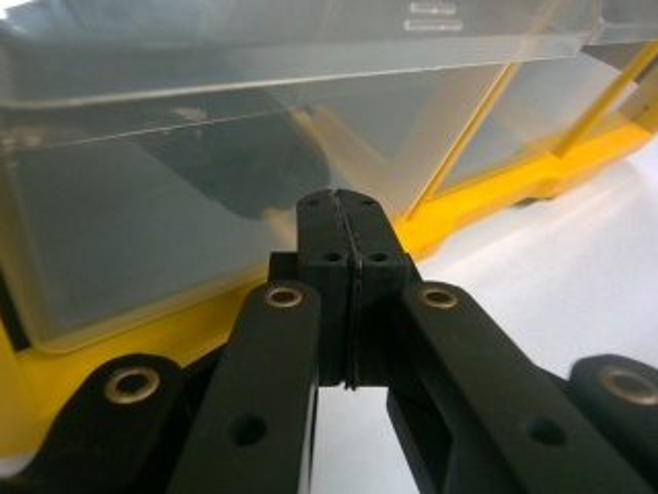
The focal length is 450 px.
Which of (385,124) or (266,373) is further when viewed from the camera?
(385,124)

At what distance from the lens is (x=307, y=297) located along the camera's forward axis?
7.8 cm

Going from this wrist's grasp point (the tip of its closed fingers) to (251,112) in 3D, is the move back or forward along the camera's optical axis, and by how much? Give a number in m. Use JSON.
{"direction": "back", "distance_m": 0.033}

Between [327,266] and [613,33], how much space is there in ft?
0.382

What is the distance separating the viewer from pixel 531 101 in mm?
167

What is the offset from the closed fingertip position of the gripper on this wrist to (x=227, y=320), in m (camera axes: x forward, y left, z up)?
(0.002, 0.024, -0.023)

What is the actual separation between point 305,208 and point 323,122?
2.1cm

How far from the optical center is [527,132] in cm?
19.0

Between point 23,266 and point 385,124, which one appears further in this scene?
point 385,124

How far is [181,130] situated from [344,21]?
0.099 feet

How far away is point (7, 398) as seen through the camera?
6.9 centimetres

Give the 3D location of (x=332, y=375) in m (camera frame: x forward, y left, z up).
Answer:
(0.090, 0.000, -0.026)

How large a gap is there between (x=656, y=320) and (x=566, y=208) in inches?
2.85

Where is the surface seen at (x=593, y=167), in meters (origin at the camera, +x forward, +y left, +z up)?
(0.256, -0.147, 0.044)

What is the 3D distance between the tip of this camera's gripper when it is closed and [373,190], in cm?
2.7

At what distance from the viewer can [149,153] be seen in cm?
6.7

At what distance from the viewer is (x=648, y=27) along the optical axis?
0.146 metres

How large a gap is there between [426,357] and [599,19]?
111 mm

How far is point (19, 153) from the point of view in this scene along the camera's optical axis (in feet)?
0.178

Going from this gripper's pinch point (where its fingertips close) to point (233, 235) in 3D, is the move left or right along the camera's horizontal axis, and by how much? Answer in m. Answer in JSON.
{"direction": "left", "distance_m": 0.020}

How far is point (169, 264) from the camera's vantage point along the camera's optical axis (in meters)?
0.089

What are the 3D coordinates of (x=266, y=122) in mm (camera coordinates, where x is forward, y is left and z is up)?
(79, 11, 22)

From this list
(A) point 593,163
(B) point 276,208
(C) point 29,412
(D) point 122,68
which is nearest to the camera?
(D) point 122,68

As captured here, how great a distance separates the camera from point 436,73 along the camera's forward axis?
0.099m

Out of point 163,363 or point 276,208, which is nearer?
point 163,363

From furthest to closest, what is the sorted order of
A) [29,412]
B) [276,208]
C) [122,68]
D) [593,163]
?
[593,163], [276,208], [29,412], [122,68]
